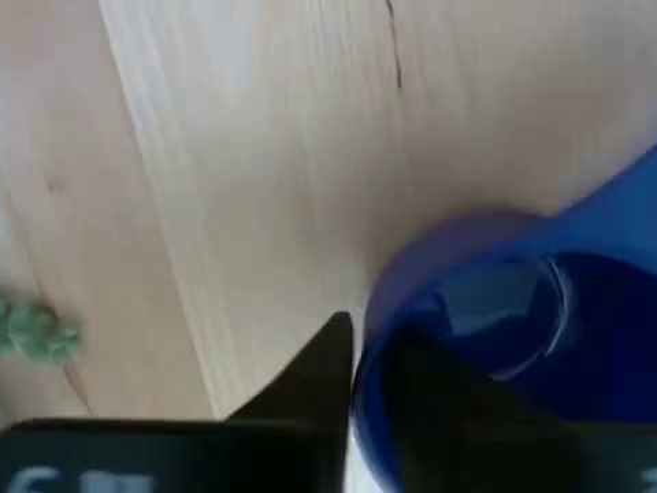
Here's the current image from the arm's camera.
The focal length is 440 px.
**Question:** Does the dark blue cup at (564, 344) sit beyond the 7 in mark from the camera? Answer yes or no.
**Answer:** no

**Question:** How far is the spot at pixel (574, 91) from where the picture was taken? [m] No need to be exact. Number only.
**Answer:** 0.11

